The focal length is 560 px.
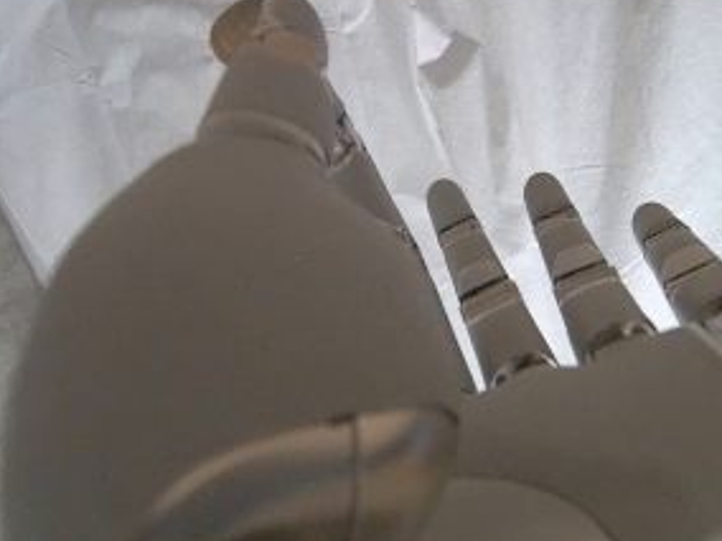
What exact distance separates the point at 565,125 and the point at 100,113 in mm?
658

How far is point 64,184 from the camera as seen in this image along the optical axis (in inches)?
36.95

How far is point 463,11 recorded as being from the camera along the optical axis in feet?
2.082

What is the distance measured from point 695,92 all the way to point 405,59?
336mm

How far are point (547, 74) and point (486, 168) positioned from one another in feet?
0.417

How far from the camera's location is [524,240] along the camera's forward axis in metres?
0.715

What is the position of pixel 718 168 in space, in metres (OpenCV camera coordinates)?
(0.411, -0.107, 0.591)

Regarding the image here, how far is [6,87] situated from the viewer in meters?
0.897

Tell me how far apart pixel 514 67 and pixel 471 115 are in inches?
2.88

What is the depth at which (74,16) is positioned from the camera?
81.9 centimetres

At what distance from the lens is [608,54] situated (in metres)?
0.598

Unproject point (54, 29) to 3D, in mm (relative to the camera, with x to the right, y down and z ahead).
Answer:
(-415, -309, 835)

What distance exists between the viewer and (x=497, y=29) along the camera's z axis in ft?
2.068

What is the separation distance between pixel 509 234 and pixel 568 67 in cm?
20.5

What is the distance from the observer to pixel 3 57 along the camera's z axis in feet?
2.877

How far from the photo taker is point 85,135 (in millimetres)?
893

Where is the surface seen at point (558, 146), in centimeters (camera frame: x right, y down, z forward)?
(24.6, -14.2, 66.3)

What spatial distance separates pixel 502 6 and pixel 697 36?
215 millimetres
